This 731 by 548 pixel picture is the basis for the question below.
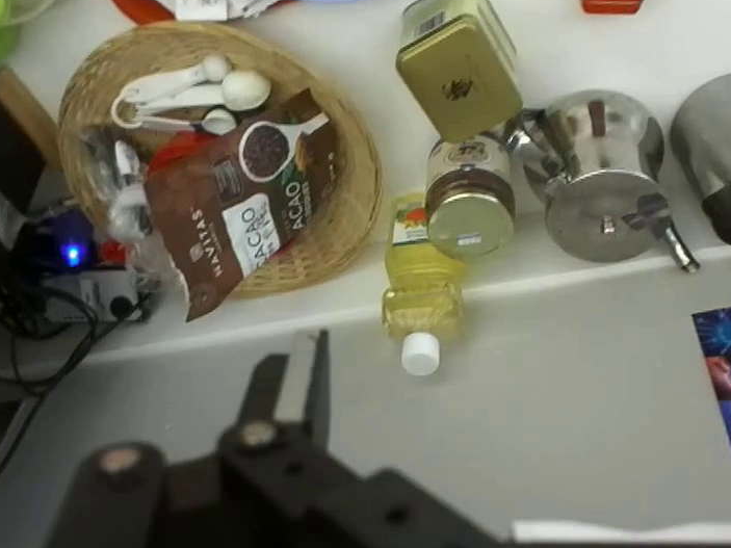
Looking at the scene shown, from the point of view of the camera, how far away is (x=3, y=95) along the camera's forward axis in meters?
0.71

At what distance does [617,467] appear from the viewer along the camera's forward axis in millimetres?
547

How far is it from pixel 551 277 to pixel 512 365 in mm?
98

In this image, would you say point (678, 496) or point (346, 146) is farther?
point (346, 146)

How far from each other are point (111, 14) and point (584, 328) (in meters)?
0.49

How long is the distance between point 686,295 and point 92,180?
0.55 metres

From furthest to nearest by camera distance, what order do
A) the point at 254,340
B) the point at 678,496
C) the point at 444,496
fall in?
the point at 254,340 > the point at 444,496 > the point at 678,496

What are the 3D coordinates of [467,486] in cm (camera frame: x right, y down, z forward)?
(7.8, 16.2, 57.8)

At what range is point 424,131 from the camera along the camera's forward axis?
71.5cm

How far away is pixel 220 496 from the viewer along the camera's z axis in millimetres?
111

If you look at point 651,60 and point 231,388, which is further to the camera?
point 231,388

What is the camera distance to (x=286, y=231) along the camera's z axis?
2.337 ft

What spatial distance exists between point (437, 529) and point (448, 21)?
53.4cm

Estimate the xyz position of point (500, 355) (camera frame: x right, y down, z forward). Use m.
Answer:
(0.117, 0.070, 0.656)

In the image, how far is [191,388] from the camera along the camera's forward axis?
764 millimetres

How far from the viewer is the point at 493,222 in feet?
2.11

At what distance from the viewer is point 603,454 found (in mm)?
558

